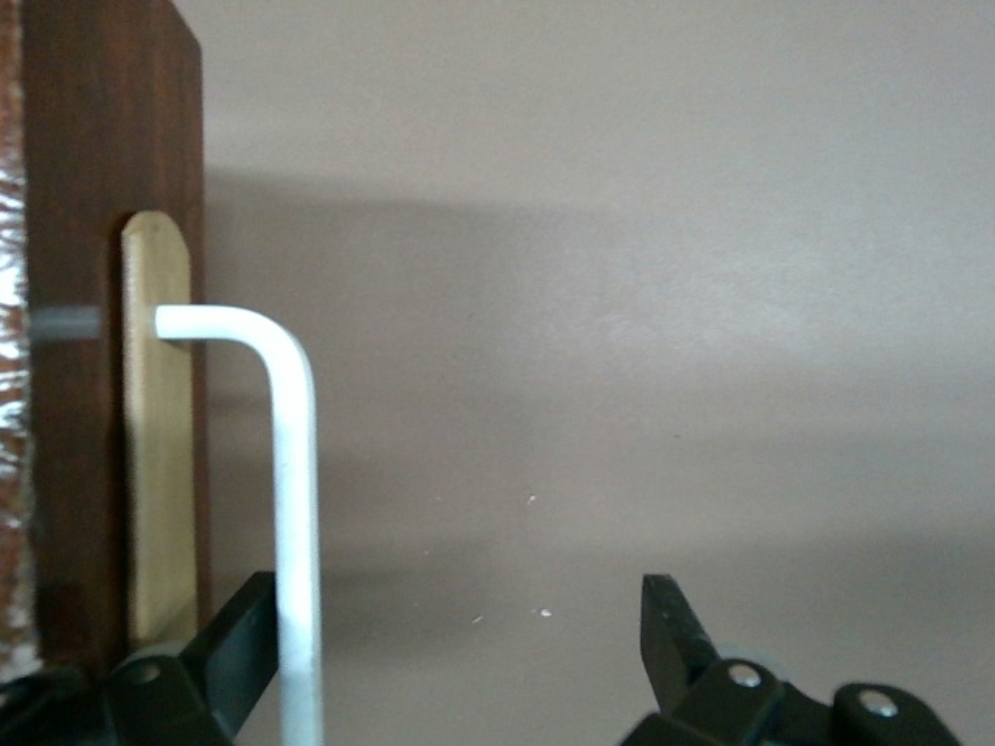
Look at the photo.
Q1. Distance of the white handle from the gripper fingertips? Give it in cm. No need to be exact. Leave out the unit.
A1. 10

